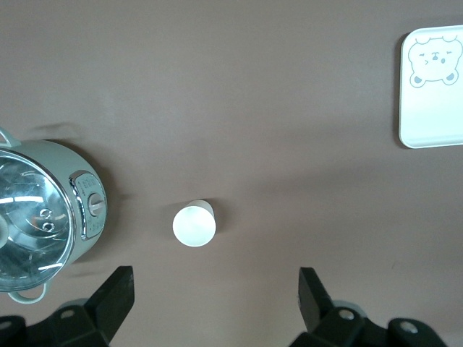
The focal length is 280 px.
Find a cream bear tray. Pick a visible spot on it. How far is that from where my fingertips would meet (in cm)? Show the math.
Where the fingertips would meet: pixel (216, 282), depth: about 16.4 cm
Cream bear tray: pixel (431, 65), depth: about 53.2 cm
Forward = object depth - fingertip depth = 53.2 - 16.4 = 36.8 cm
Right of the fingertips: about 38.9 cm
Down from the fingertips: about -27.5 cm
Straight-line distance = sqrt(forward^2 + right^2 + down^2) = sqrt(36.8^2 + 38.9^2 + (-27.5)^2) = 60.2 cm
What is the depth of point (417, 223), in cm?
59.4
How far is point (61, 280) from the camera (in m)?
0.61
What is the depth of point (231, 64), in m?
0.53
